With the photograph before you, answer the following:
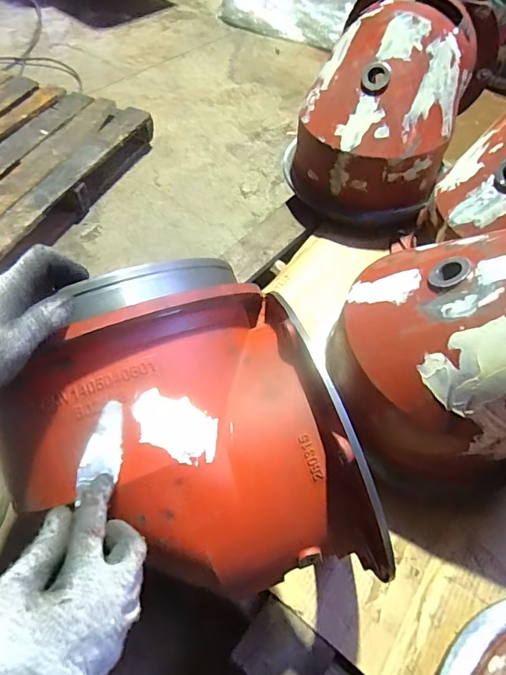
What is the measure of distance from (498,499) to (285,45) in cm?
161.3

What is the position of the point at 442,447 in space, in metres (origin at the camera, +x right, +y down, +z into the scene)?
(0.228, 0.131, 0.568)

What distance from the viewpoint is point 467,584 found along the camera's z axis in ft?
2.02

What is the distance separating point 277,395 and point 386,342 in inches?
7.86

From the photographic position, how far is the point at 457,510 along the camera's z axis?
669mm

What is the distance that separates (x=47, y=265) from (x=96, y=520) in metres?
0.21

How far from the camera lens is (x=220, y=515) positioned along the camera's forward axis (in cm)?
41.1

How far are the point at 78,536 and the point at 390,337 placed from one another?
400 millimetres

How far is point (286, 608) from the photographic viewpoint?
0.59m

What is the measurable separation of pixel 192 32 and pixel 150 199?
0.97 metres

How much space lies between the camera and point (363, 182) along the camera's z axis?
2.797 feet

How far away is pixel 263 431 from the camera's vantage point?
16.60 inches

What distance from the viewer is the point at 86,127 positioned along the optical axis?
114.9 centimetres

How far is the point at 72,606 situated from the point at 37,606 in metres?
0.02

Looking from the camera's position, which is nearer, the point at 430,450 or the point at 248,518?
the point at 248,518

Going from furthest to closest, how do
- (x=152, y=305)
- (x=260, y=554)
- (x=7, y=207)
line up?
(x=7, y=207) > (x=260, y=554) > (x=152, y=305)

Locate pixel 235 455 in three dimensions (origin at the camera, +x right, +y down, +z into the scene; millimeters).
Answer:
(-17, 105, 415)

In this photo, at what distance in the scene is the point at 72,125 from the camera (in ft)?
3.74

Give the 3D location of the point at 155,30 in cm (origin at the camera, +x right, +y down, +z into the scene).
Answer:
(-37.0, -116.4, 161.8)

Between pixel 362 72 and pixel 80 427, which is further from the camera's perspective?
pixel 362 72

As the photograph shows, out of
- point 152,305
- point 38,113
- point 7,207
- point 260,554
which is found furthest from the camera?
point 38,113

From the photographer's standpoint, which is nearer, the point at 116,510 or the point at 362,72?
the point at 116,510

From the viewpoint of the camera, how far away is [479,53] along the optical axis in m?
0.85
